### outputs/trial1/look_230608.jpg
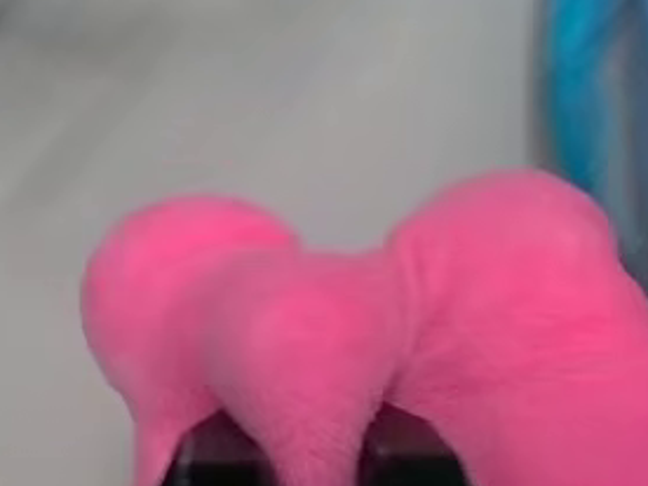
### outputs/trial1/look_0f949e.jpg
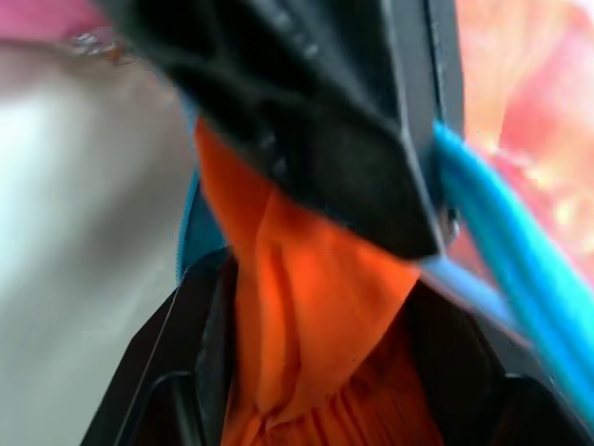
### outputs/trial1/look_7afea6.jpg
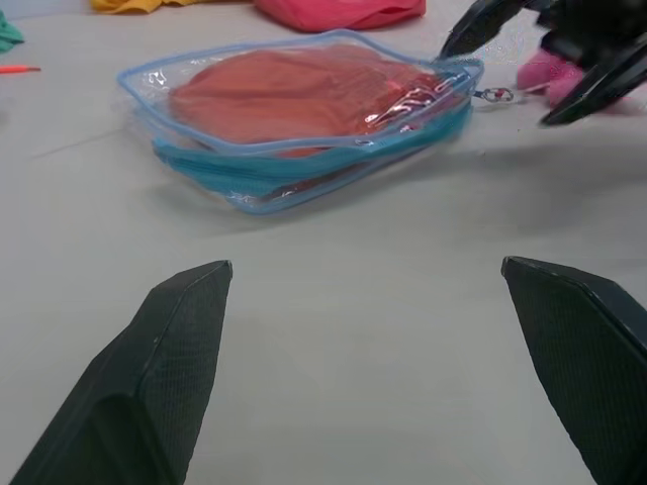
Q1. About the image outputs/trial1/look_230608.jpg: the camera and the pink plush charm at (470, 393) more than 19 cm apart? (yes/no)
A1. No.

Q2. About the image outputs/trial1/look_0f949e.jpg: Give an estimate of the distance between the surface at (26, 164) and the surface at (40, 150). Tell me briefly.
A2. About 0.6 cm, straight-line.

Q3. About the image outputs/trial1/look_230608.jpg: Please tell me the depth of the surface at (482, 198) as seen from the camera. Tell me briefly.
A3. Its depth is about 11.7 cm.

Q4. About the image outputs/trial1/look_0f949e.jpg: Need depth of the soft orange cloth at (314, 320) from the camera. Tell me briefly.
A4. It's about 6.7 cm away.

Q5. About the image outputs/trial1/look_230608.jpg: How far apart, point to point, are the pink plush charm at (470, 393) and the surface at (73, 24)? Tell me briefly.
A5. My estimate is 25.1 cm.

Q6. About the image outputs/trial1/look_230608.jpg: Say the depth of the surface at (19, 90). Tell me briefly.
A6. I'd say 29.4 cm.

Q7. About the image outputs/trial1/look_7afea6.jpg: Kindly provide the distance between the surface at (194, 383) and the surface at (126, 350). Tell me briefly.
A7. About 1.6 cm.

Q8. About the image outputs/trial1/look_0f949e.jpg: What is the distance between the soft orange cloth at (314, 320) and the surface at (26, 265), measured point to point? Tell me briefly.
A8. My estimate is 8.7 cm.

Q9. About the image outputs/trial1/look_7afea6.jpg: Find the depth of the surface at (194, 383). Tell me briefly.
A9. It's about 7.3 cm away.

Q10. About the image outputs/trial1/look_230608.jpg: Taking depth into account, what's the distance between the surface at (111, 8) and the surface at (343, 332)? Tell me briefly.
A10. Looks like 24.9 cm.

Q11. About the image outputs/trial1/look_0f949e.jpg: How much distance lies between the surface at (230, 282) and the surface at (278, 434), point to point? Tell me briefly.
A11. approx 3.2 cm

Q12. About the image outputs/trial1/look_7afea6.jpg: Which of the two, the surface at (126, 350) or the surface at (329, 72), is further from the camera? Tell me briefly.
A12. The surface at (329, 72) is further away.

